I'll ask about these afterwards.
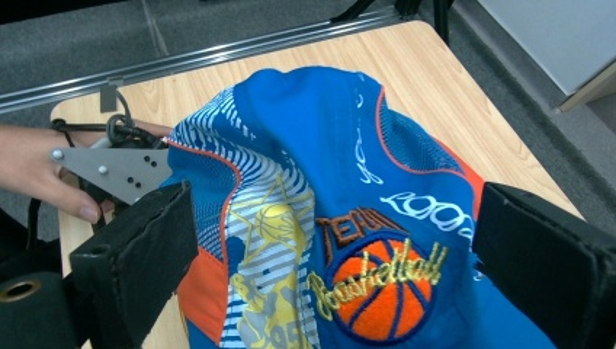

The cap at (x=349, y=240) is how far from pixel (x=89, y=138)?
~0.292 m
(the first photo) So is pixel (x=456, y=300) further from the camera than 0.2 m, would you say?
no
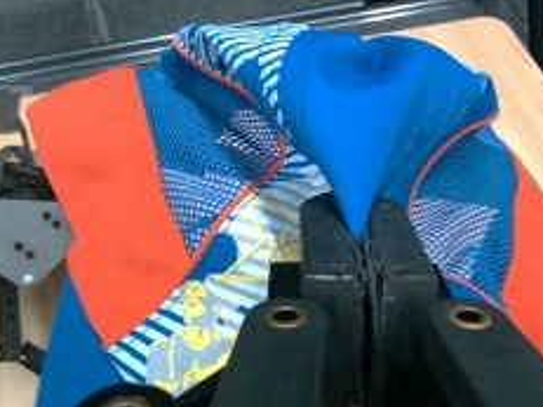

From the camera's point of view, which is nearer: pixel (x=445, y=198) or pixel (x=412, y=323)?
pixel (x=412, y=323)
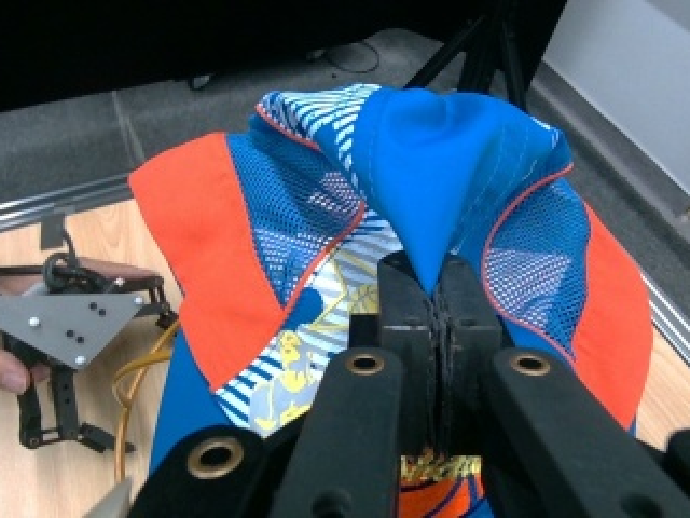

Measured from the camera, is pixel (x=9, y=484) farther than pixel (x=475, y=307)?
yes
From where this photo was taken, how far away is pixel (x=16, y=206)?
~1.328 m
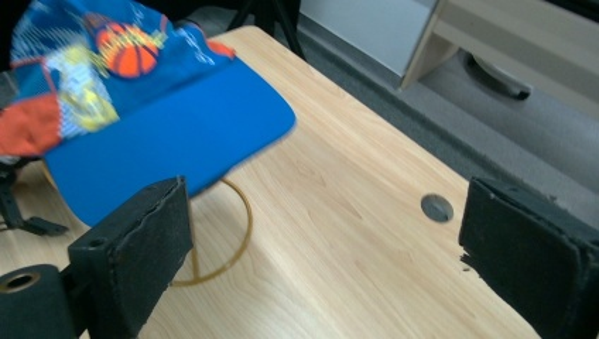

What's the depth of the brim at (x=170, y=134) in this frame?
~0.167 m
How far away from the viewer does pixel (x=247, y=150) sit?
~0.159 m
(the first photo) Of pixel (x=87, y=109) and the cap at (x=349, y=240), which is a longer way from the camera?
pixel (x=87, y=109)
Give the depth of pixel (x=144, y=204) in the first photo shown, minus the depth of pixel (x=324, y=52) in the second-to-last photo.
-1.703 m
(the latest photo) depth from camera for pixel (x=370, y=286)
~0.372 m
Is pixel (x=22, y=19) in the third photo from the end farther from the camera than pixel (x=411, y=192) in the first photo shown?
yes
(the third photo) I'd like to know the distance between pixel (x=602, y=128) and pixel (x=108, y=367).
~1.580 m
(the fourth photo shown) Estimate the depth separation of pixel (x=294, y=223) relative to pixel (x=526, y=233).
~0.343 m
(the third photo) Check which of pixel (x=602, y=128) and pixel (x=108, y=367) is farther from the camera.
pixel (x=602, y=128)
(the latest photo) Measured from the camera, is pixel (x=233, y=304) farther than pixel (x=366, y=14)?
no
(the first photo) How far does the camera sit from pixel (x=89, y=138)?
~0.285 m
